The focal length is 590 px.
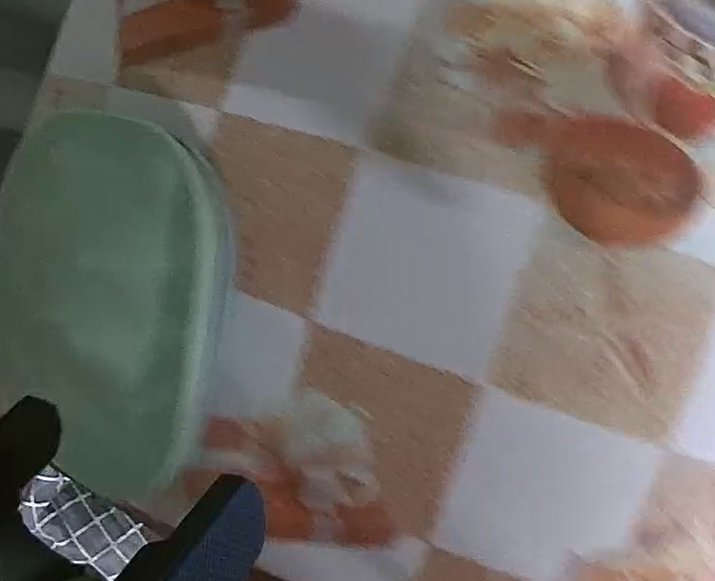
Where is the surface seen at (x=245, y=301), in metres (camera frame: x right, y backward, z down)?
(-0.052, -0.268, 0.005)

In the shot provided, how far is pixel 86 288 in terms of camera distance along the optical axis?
299mm

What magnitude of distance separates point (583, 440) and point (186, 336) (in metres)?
0.186

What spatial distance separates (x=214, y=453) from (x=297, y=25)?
20.6 cm

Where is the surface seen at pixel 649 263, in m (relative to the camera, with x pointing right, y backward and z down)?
(0.110, -0.205, -0.011)

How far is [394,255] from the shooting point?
24.2 cm

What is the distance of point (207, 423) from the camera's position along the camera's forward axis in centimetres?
28.2

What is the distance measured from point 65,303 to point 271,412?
0.141 m

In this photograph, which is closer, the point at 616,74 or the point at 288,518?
the point at 616,74

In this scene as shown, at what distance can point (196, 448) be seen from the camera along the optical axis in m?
0.286

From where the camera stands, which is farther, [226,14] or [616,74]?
[226,14]

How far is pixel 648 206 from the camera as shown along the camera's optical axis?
0.668ft

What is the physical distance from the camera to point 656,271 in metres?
0.204

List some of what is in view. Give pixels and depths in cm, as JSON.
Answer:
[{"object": "green plate", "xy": [106, 289], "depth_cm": 29.5}, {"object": "table", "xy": [597, 346], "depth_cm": 21.5}]

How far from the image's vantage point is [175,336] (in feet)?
0.915

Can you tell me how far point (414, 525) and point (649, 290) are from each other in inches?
5.67

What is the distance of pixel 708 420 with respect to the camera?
199 millimetres

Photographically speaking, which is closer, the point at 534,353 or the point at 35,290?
the point at 534,353
